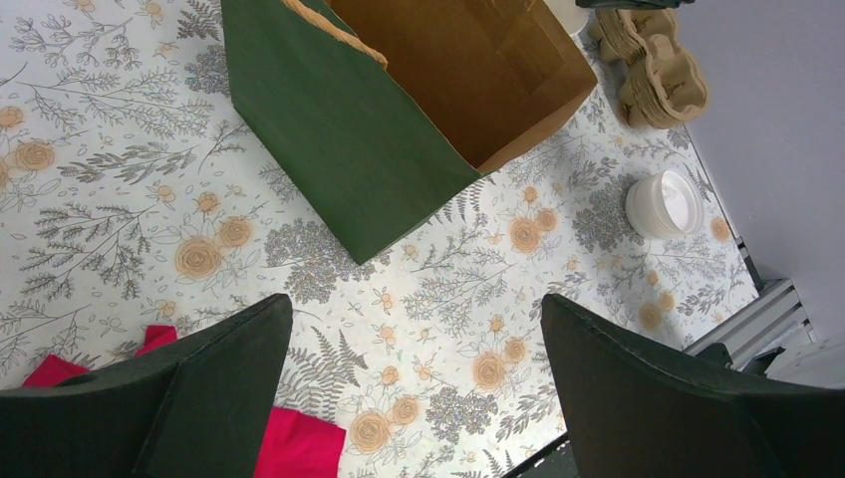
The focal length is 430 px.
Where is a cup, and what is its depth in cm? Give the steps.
Location: (664, 204)
Opposite edges: (629, 218), (700, 195)
Size in the image = sqrt((700 - 629)**2 + (218 - 195)**2) = 75 px
True size ~ 10.6 cm
Depth = focal length * true size / size in the image = 430 * 10.6 / 75 = 60.8 cm
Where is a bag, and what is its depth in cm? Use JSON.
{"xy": [383, 138], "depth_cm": 25.2}
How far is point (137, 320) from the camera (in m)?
0.376
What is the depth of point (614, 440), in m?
0.094
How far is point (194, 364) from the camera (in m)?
0.085
